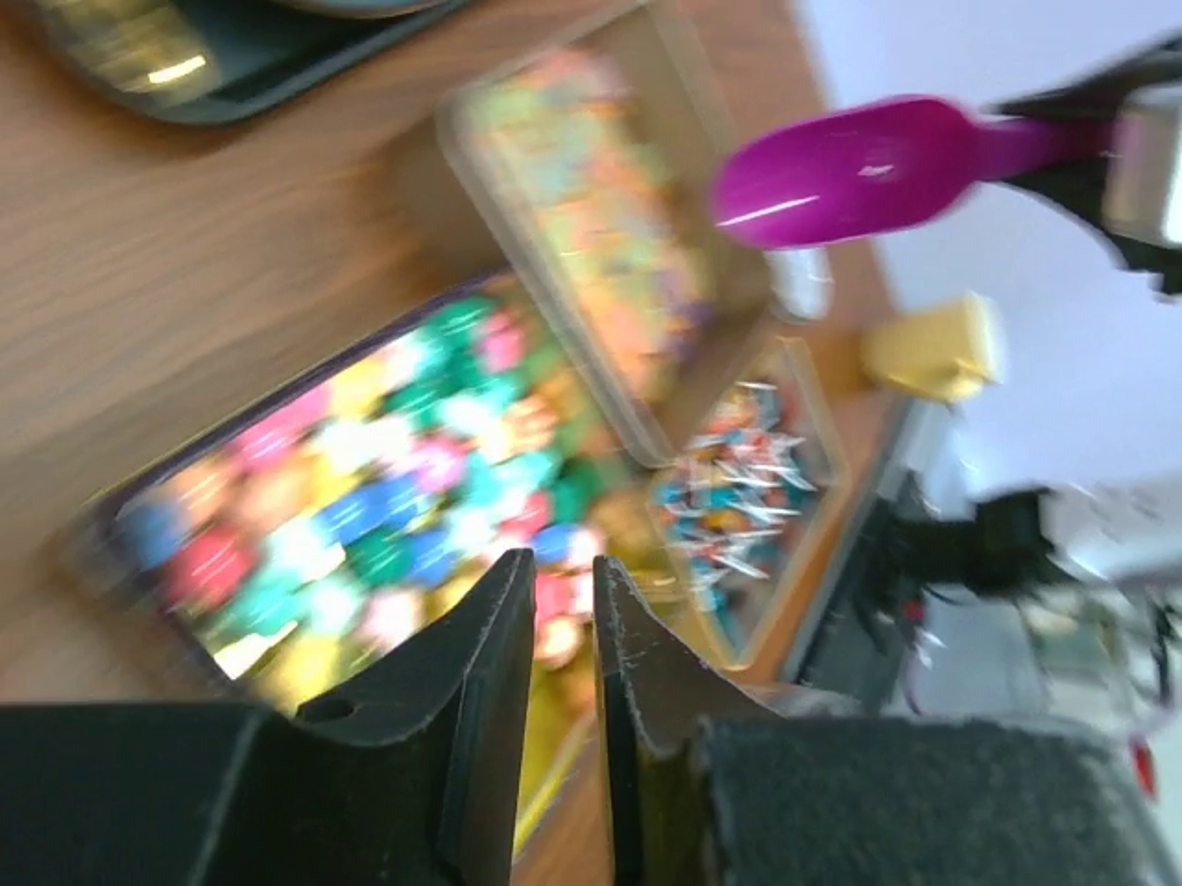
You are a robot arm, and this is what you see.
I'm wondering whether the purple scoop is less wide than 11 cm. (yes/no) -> Yes.
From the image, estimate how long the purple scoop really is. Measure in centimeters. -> 14.8 cm.
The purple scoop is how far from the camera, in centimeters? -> 30.0 cm.
